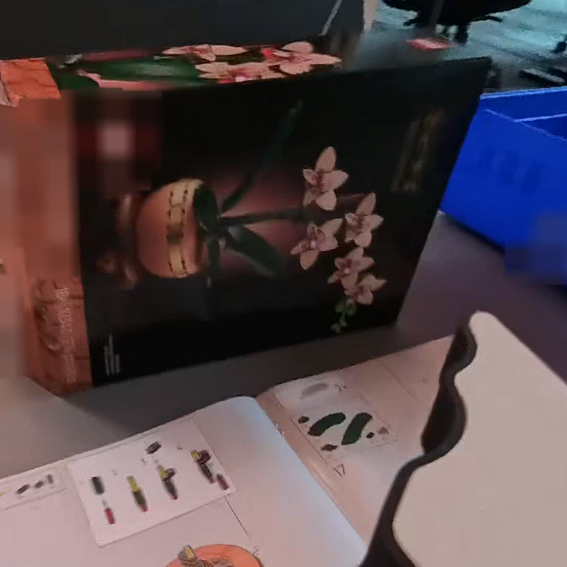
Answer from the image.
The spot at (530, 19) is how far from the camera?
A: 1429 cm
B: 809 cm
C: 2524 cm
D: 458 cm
D
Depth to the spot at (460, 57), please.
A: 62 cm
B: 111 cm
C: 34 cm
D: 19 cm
C
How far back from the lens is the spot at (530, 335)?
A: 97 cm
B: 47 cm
B
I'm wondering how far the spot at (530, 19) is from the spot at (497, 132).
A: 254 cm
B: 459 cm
B
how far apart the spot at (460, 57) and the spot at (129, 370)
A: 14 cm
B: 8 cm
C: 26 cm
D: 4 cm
C
